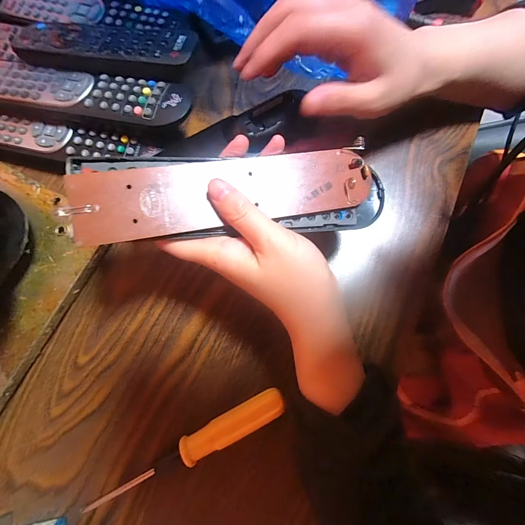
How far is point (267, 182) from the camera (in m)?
0.17
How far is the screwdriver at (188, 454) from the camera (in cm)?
20.8
